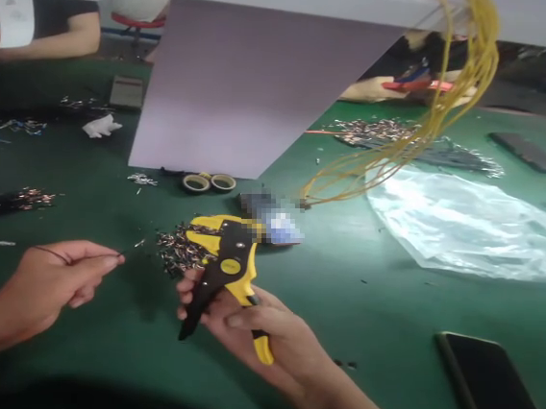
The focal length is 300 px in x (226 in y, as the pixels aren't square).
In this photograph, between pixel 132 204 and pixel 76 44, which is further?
pixel 76 44

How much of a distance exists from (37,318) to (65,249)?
0.08 m

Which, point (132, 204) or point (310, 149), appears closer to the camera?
point (132, 204)

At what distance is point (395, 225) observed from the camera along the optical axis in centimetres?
65.9

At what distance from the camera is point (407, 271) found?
613mm

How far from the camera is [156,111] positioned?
0.39 metres

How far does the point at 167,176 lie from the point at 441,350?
46.2cm

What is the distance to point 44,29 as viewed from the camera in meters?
0.53

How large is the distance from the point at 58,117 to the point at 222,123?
33.1 centimetres

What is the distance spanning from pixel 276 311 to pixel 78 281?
0.17 m

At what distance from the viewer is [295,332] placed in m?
0.29

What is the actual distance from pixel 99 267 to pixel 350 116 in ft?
2.67

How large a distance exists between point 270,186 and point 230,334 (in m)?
0.36

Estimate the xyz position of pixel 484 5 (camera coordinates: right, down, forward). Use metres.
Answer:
(0.118, -0.166, 0.271)

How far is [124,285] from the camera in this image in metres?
0.35

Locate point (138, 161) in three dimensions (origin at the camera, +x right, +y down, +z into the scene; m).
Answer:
(-0.205, -0.095, 0.474)

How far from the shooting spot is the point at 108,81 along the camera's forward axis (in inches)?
24.43

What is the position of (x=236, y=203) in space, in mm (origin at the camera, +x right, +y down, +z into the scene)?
(-56, -1, 539)

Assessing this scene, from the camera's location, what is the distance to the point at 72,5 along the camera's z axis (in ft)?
1.98

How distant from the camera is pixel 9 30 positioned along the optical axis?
0.521 ft
